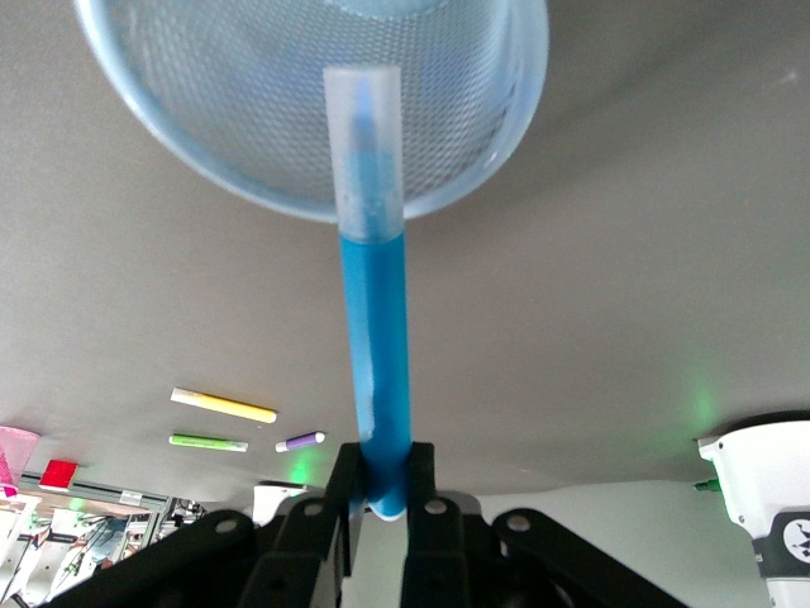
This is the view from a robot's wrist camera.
Jaw opening for the mid-blue marker? In mm, please. A rough figure will do. Return JSON. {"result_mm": 16}
